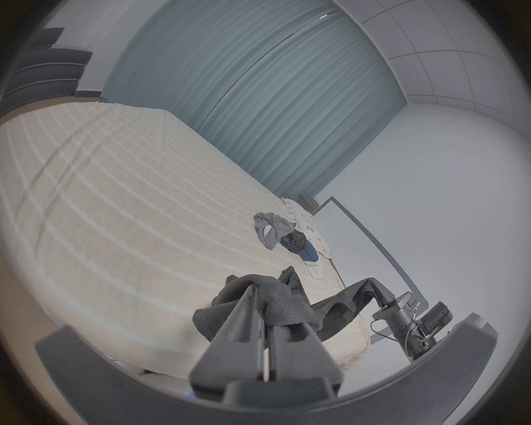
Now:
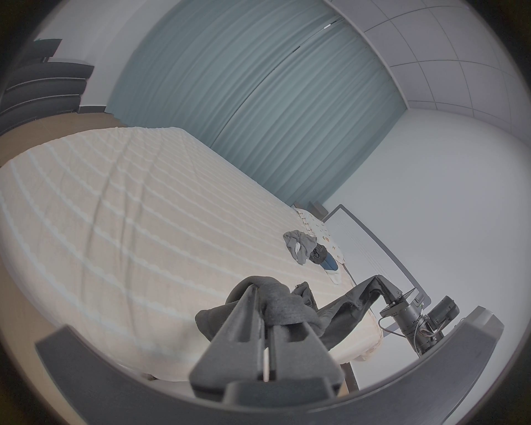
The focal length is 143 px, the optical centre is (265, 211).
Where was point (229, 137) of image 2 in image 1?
[216, 121]
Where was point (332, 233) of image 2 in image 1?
[320, 227]
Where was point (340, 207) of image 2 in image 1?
[331, 200]
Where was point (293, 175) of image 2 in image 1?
[282, 164]
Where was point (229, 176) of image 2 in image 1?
[205, 155]
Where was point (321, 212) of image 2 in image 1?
[311, 205]
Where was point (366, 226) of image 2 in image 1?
[357, 220]
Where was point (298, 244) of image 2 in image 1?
[268, 226]
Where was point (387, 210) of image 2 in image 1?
[381, 203]
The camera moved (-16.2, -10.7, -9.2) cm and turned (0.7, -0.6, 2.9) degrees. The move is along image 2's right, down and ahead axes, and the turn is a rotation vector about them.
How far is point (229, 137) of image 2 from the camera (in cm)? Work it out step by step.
In image 1: (216, 121)
Lens distortion: too large to triangulate
Depth ~ 148.0 cm
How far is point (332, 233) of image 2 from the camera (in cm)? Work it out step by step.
In image 1: (320, 227)
Lens distortion: small
Corrected for the turn = (320, 227) rotated by (-0.7, 0.6, -2.9) degrees = (323, 226)
Shift in x = 323 - 332 = -9 px, too small to triangulate
Depth ~ 162.8 cm
